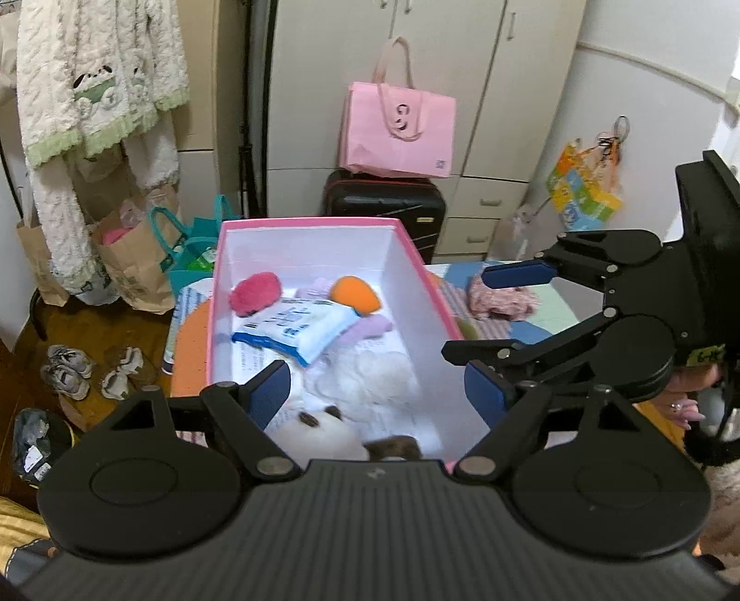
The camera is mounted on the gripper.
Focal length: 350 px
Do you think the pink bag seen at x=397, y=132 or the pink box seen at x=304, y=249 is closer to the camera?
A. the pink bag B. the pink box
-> B.
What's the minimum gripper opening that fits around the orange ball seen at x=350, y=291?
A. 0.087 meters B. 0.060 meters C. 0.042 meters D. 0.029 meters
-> D.
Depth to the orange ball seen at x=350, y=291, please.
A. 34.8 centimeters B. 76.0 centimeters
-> A.
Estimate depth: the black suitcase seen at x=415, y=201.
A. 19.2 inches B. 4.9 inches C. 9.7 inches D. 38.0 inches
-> D.
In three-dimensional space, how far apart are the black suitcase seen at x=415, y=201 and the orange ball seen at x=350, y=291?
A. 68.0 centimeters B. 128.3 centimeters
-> A.
